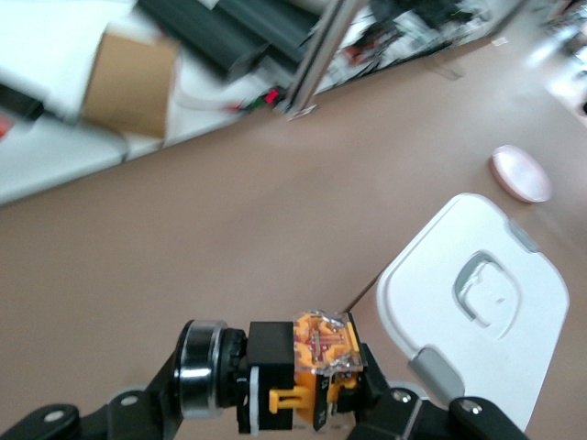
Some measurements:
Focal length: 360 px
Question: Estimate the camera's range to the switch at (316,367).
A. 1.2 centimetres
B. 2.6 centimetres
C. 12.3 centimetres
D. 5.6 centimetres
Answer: C

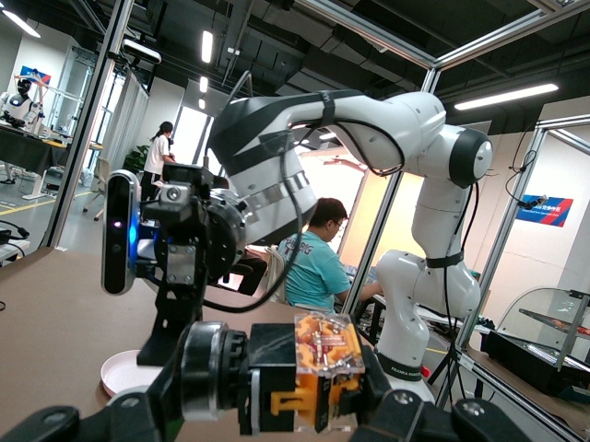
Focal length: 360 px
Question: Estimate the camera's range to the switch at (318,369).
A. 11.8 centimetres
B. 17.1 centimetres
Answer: A

